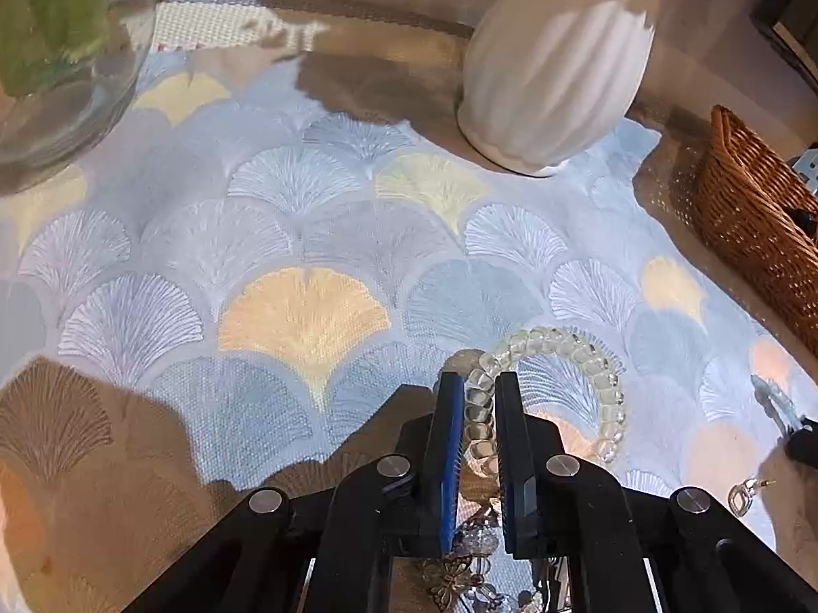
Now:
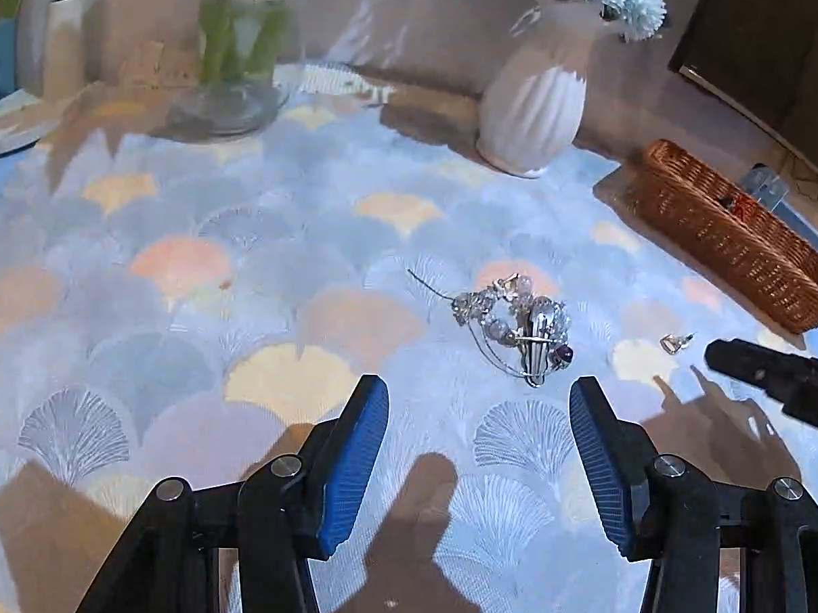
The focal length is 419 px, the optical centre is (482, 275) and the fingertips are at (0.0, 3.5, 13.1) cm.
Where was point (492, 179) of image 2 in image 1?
[484, 191]
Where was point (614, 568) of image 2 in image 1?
out of view
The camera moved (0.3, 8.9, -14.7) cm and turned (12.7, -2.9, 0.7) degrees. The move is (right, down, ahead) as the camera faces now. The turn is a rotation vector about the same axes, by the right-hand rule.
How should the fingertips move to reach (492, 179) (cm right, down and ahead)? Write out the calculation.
Same point in image 1: (484, 191)
Lens distortion: small
Corrected for the turn = (484, 191) rotated by (-12.7, 2.9, -0.7) degrees = (505, 285)
Parallax in y = 285 - 179 = 106 px
Pixels from centre = 285 - 275 = 10 px
Depth = (focal length × move down - pixels from centre × move ahead) / parallax = (419 × 8.9 - 10 × (-14.7)) / 106 = (3729.1 - (-147)) / 106 = 3876.1 / 106 = 36.6 cm
Right of the camera ≈ 0.9 cm
Down from the camera ≈ -8.6 cm
From the fingertips = (right, down, depth) - fingertips = (0.9, -8.6, 36.6) - (0.0, 3.5, 13.1) = (0.9, -12.1, 23.5) cm
Between the fingers? no
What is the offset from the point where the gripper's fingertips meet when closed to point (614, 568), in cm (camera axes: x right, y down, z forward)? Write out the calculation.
Same point in image 1: out of view, so can't triangulate
Estimated depth ≈ 13.6 cm
Right of the camera ≈ 5.5 cm
Down from the camera ≈ 12.1 cm
From the fingertips = (right, down, depth) - fingertips = (5.5, 12.1, 13.6) - (0.0, 3.5, 13.1) = (5.5, 8.6, 0.5) cm
Between the fingers? no
